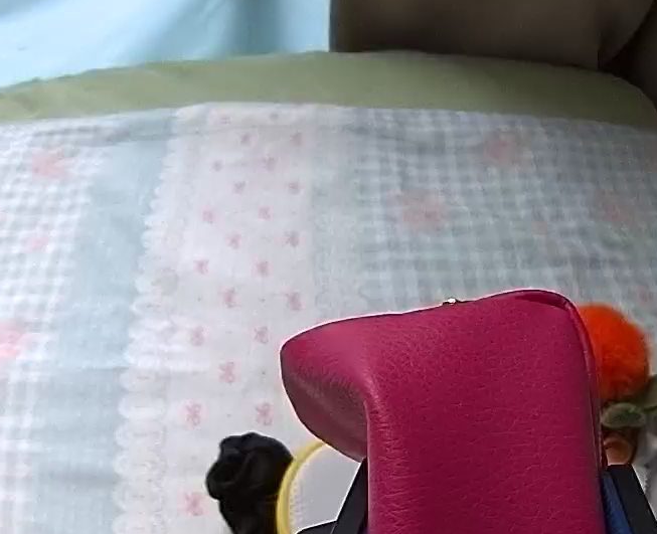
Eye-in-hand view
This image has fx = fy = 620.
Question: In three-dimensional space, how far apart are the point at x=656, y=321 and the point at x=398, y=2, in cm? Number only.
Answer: 47.3

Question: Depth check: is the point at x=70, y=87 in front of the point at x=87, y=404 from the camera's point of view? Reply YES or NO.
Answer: NO

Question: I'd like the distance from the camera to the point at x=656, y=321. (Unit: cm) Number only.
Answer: 43.2

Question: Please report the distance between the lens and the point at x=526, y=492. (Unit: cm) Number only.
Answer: 9.2

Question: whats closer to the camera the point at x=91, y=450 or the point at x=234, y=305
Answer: point at x=91, y=450

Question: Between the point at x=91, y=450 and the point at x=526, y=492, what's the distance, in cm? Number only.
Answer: 36.5

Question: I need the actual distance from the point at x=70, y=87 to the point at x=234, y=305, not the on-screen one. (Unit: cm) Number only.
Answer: 41.0

